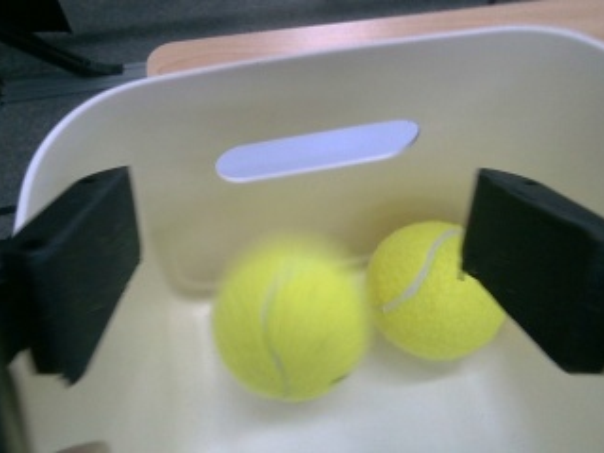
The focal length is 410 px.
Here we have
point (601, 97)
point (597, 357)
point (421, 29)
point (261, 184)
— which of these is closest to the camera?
point (597, 357)

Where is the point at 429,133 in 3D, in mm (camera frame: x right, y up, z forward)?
(51, 38, 169)

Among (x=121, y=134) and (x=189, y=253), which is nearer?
(x=121, y=134)

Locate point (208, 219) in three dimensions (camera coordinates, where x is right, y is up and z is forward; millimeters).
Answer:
(-44, 3, 190)

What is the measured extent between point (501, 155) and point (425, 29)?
253 mm

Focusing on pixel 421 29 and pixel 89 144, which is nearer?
pixel 89 144

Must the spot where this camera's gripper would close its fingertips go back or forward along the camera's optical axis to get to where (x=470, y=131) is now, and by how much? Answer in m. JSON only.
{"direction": "forward", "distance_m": 0.060}

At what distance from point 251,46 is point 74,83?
1.091 meters

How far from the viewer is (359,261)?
23.2 cm

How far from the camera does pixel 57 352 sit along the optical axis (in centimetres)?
6.8

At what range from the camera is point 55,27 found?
3.786 ft

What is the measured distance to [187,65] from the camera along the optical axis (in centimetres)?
34.1

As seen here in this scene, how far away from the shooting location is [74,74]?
1.203m

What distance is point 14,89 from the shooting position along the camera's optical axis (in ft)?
3.843

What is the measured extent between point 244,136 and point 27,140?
1.228 meters

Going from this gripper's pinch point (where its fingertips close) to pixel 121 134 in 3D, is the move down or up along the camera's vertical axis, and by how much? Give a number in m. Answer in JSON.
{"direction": "up", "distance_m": 0.028}

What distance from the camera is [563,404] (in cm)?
19.2

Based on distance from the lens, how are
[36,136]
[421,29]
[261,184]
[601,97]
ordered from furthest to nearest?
[36,136] → [421,29] → [261,184] → [601,97]

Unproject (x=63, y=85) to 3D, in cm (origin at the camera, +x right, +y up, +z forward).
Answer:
(-72.1, 42.5, 118.5)

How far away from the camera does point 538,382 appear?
0.203 metres

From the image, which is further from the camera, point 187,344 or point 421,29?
point 421,29

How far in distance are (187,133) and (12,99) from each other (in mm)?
1347

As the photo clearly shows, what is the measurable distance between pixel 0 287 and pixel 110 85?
1.316m

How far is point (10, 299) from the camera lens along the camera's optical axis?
2.59 inches

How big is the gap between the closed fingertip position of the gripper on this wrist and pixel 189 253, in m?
0.112

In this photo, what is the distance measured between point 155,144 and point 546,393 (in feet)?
0.680

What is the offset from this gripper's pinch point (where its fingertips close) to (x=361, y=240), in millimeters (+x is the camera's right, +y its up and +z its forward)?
(34, -12, 114)
